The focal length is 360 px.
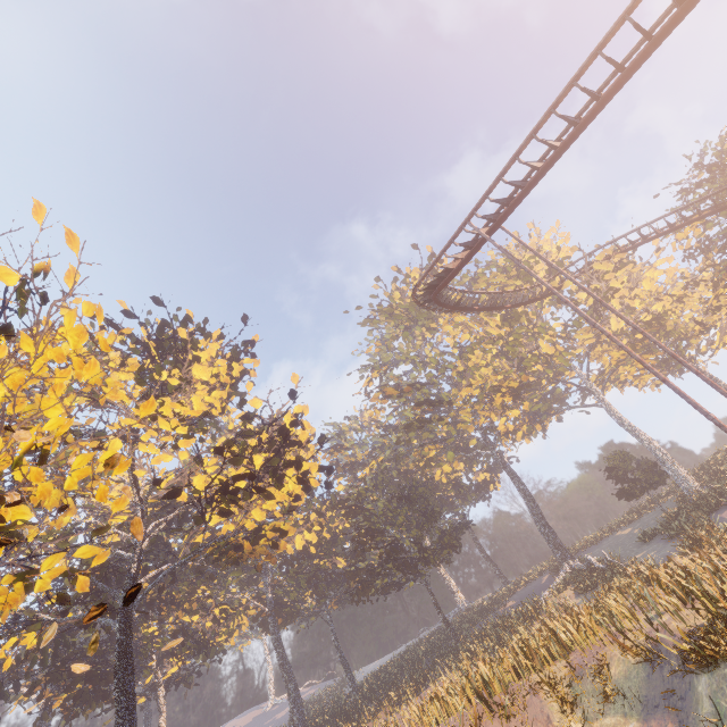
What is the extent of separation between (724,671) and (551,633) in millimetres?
8056

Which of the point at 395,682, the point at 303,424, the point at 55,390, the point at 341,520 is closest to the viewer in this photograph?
the point at 55,390

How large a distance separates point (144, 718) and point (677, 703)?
7172 cm

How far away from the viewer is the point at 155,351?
2486 centimetres

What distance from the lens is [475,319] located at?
1674 inches

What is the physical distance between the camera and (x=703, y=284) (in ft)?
122

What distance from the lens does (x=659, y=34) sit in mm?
11219

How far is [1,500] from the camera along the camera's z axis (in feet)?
24.4

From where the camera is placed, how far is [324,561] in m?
43.1

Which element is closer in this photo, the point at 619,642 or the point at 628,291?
the point at 619,642

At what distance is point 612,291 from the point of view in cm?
3538

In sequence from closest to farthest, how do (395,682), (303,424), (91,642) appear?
(91,642) → (303,424) → (395,682)

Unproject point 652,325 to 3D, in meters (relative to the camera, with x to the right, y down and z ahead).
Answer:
(29.18, -3.84, 36.69)

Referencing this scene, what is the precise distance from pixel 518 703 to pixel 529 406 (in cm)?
2952

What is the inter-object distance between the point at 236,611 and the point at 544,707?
35.3 meters

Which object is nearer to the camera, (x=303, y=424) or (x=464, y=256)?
(x=464, y=256)

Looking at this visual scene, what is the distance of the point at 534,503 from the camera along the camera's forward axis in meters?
39.7

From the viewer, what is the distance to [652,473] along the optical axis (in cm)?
3397

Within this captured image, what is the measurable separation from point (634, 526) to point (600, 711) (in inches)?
1332

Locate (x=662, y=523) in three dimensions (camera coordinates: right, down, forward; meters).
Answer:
(25.09, 13.38, 30.47)

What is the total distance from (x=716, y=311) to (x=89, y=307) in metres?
48.3

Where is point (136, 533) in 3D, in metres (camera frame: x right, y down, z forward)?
(-4.39, 3.29, 7.04)
